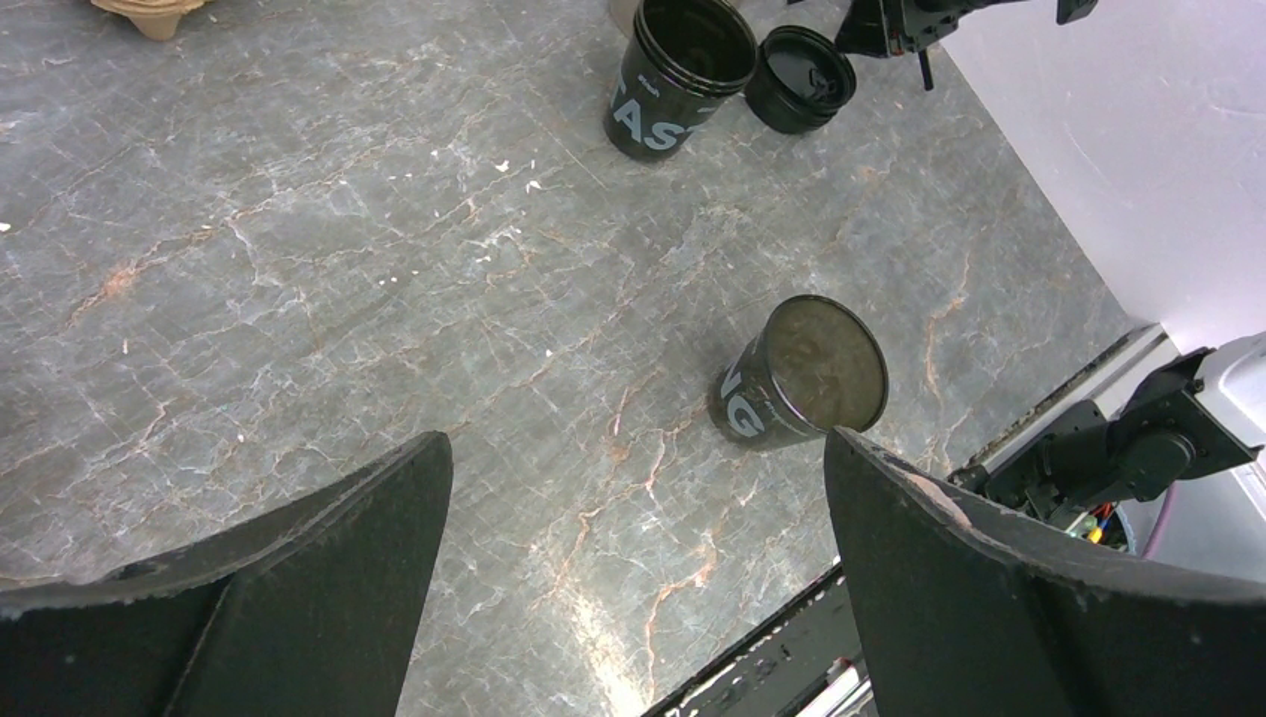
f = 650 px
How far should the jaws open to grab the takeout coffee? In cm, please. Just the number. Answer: 10.3
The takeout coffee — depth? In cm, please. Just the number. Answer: 36.5
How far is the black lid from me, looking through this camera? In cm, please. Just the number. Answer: 56.6
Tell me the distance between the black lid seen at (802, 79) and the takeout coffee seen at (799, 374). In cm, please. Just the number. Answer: 32.9
